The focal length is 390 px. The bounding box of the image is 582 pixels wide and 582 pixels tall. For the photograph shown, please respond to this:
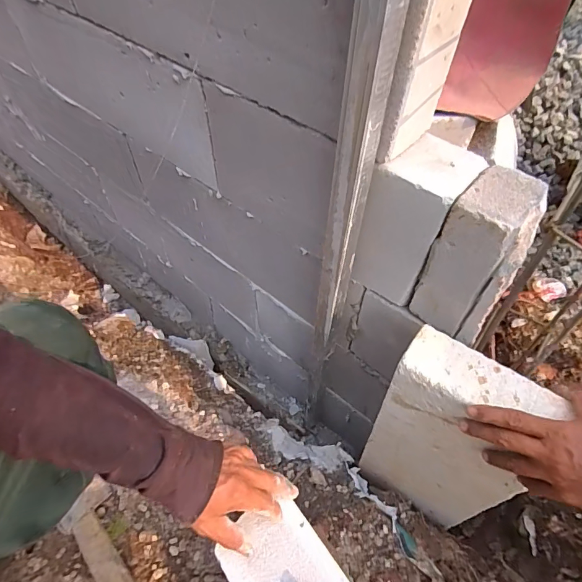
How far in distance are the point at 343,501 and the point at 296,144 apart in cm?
61.9

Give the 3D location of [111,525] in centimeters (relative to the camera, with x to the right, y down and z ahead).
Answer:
(-27.4, 36.0, 60.3)

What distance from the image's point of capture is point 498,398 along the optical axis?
0.434 metres

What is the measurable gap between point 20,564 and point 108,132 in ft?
2.593

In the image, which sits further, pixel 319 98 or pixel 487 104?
pixel 487 104

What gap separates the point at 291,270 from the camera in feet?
2.311

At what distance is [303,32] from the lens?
0.390 m

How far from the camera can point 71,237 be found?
1.486m

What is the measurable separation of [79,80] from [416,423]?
35.06 inches

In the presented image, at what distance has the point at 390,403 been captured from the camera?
54.6cm

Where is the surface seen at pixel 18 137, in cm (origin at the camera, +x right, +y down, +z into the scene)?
(-94.6, -53.3, 135.7)

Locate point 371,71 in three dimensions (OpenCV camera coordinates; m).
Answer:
(0.068, -0.186, 0.323)

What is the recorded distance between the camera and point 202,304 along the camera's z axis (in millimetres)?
1139

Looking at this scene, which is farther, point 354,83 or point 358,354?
point 358,354

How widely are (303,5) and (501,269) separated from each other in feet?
1.086

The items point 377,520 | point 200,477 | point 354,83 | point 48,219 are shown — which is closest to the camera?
point 354,83

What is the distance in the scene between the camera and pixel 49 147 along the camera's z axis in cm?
119.3

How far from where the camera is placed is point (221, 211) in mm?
715

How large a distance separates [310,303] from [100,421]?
16.90 inches

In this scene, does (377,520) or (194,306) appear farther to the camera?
(194,306)

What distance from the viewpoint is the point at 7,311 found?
1.339ft

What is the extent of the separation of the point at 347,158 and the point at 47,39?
2.404 ft

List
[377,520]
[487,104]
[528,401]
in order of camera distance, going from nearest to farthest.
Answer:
[528,401], [377,520], [487,104]
